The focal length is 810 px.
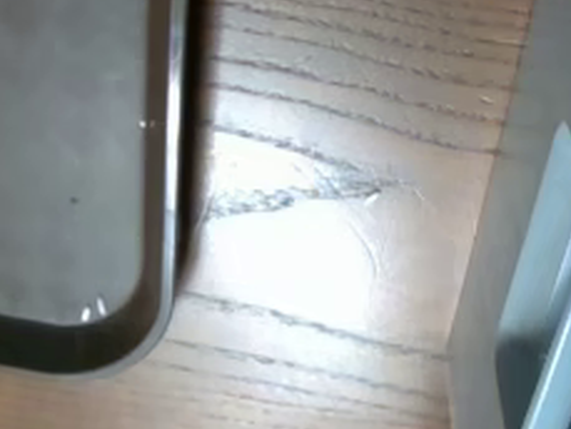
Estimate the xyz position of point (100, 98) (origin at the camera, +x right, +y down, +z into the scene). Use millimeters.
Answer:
(-54, -34, 253)

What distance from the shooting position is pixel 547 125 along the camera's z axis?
0.183 metres

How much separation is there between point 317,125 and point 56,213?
9.3cm

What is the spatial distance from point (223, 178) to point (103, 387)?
107 mm

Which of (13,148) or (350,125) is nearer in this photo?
(350,125)

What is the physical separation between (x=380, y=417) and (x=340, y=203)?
9.1 cm

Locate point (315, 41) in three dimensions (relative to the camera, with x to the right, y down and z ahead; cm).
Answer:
(0.9, -4.9, 23.5)

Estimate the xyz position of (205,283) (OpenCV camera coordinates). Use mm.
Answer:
(-27, 24, 283)

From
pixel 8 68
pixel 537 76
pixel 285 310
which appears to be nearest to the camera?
pixel 537 76

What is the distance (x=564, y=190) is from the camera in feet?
0.550

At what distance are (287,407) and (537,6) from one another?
6.70 inches

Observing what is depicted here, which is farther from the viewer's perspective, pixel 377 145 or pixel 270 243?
pixel 270 243

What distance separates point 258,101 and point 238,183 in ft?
0.094

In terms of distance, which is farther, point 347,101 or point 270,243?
point 270,243

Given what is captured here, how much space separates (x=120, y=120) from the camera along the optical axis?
0.837 ft

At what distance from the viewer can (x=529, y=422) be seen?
0.159m

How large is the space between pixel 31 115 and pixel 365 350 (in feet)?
0.438

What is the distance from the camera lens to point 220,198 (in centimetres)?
26.5

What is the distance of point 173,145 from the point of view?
248mm

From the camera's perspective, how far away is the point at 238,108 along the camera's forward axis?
0.818 ft

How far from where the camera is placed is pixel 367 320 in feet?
0.912

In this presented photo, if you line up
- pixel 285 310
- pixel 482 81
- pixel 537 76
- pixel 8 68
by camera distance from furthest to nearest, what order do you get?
1. pixel 285 310
2. pixel 8 68
3. pixel 482 81
4. pixel 537 76

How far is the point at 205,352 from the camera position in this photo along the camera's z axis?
0.298m
